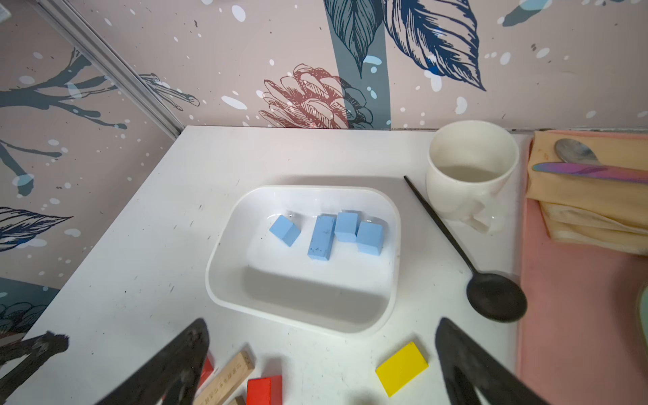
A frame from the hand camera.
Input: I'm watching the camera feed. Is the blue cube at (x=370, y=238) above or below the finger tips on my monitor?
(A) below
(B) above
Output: (B)
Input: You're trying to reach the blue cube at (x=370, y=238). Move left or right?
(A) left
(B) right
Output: (B)
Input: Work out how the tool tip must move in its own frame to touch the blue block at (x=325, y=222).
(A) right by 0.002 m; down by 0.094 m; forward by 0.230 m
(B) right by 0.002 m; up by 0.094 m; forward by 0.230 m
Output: (A)
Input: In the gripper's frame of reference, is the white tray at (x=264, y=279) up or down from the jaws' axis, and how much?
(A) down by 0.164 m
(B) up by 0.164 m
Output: (A)
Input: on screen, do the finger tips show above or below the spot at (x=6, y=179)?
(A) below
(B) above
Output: (A)
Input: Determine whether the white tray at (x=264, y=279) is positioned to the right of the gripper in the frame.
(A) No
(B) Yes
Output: (A)
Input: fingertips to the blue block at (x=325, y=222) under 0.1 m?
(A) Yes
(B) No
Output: (B)
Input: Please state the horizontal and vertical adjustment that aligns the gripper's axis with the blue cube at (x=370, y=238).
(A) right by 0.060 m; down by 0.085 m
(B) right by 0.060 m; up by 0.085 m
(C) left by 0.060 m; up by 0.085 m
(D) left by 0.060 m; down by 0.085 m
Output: (A)
